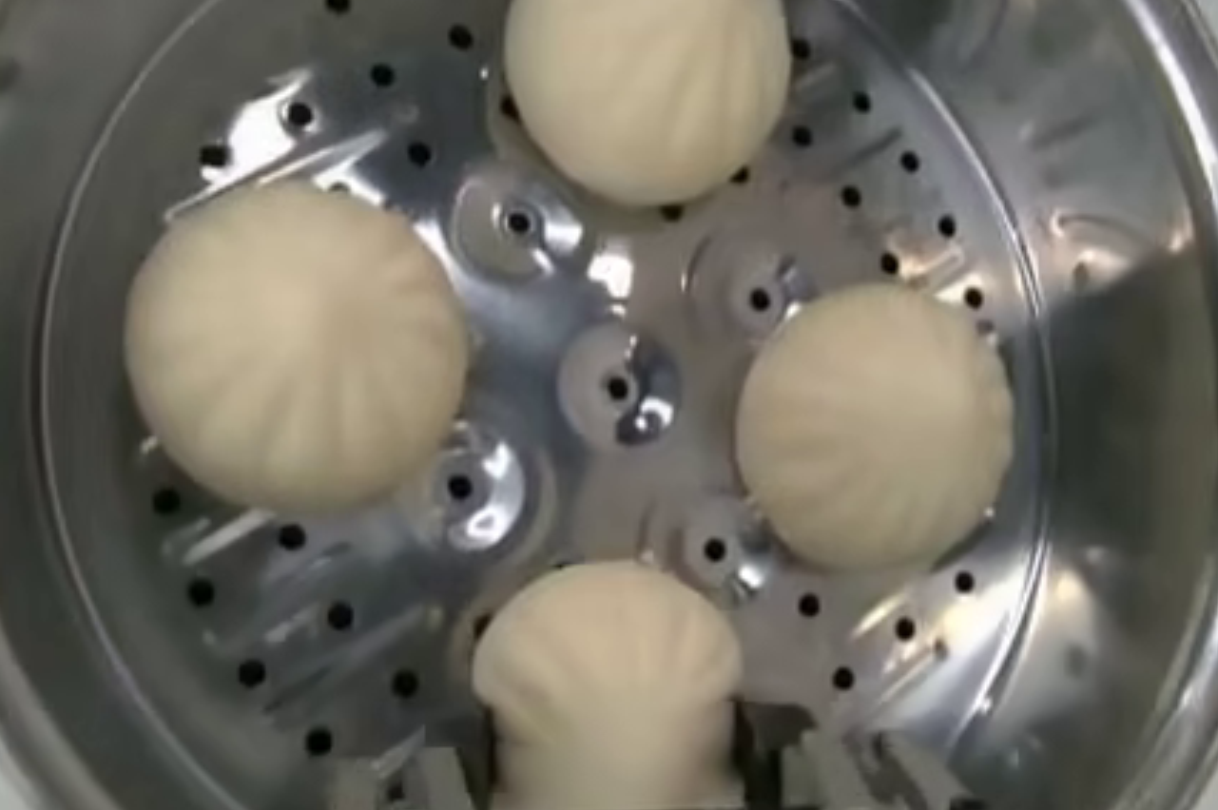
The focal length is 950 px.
**For a two-finger grasp, how wide is the steamed baozi at (298, 326)? Give it in cm.**
6.7

**How far away from the viewer does the steamed baozi at (298, 326) sit? Give it in cm.**
17.8

